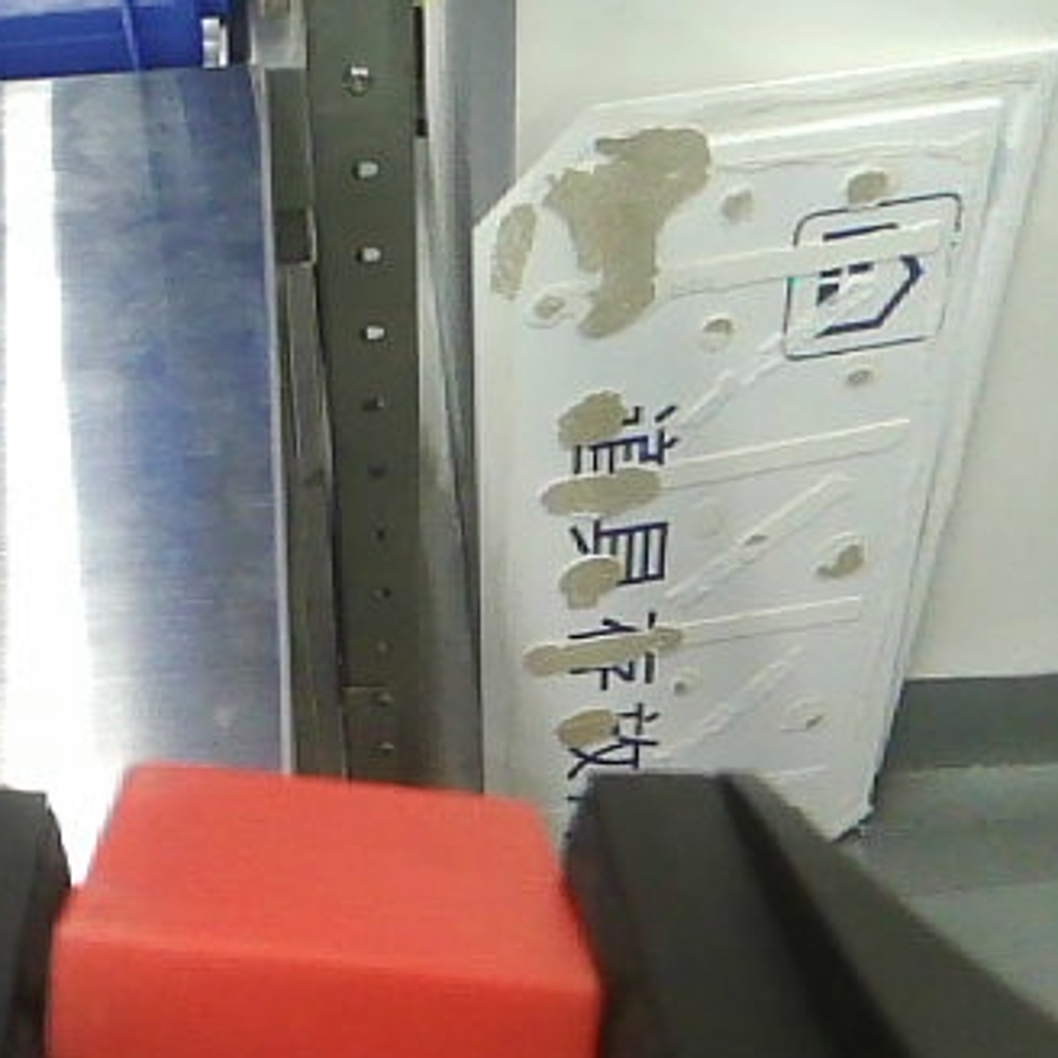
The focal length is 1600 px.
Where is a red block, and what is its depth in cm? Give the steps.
Location: (327, 995)
Edges: (49, 1025), (595, 1025)
Size in the image = 595 - 49 = 546 px
True size ~ 3.3 cm
Depth = focal length * true size / size in the image = 1600 * 3.3 / 546 = 9.7 cm
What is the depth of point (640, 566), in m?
0.997
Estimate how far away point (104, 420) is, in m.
0.429
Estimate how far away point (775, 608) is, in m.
1.037
